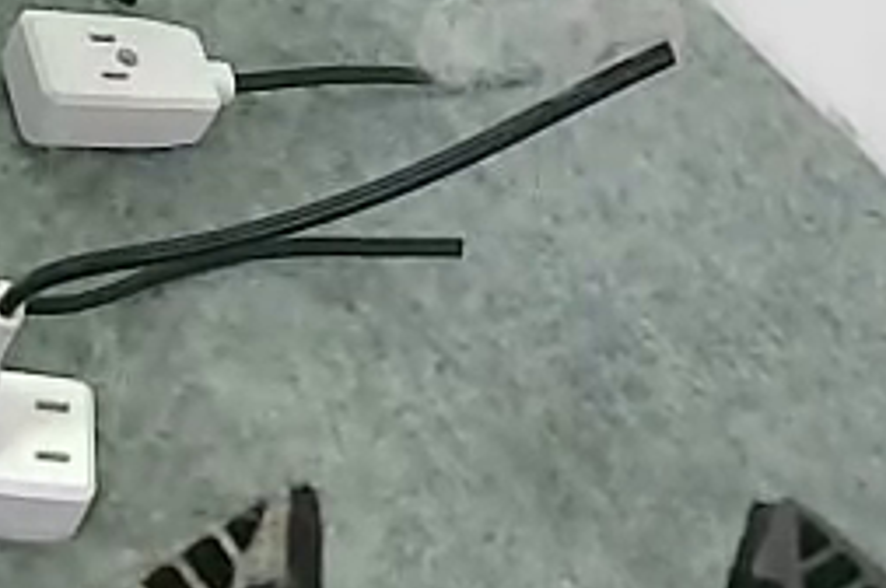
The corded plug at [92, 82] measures 0.034 m across.
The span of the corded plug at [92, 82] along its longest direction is 0.058 m.
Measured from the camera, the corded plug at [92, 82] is 0.382 m away.
